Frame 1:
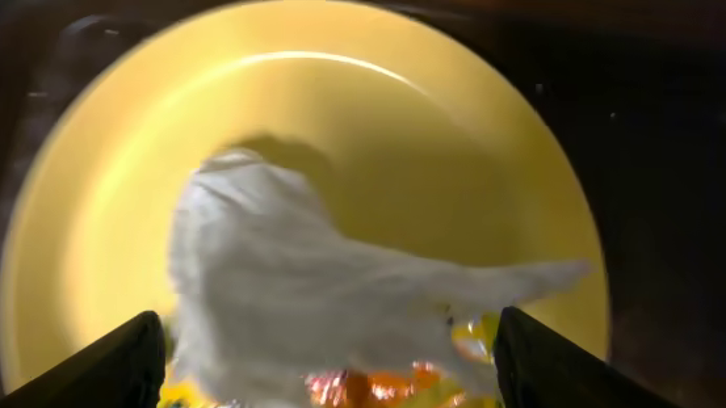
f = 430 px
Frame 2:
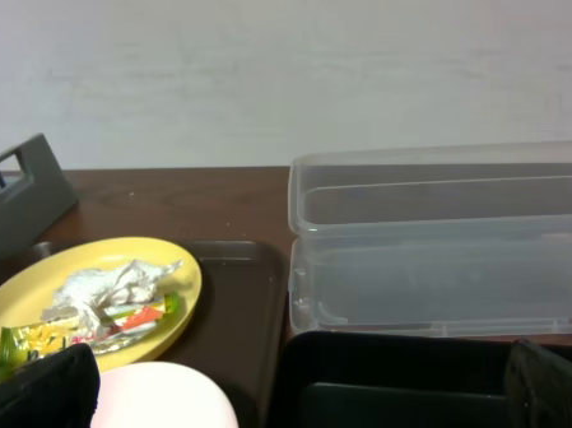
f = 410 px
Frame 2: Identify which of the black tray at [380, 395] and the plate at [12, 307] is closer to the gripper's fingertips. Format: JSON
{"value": "black tray"}
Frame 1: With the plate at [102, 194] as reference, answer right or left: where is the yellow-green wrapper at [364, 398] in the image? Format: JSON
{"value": "right"}
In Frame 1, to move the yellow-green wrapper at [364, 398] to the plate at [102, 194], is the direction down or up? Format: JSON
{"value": "up"}
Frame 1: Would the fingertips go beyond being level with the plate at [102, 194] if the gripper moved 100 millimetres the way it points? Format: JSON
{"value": true}
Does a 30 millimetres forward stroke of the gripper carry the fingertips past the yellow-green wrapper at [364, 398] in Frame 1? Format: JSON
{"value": true}
